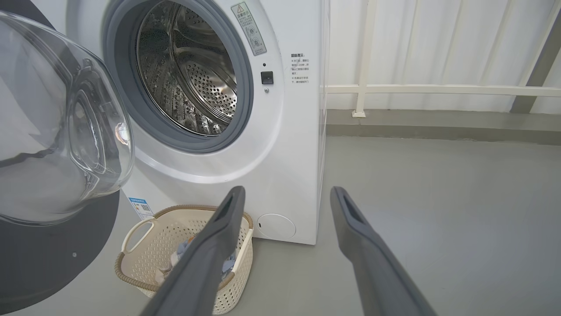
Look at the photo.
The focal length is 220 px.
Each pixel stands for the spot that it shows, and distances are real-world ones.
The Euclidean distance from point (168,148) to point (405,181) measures 79.5 centimetres.
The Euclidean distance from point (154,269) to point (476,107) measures 155.6 centimetres.
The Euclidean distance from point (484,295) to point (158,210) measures 84.4 centimetres.
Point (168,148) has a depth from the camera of 52.0 centimetres.
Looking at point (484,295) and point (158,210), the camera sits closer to point (484,295).
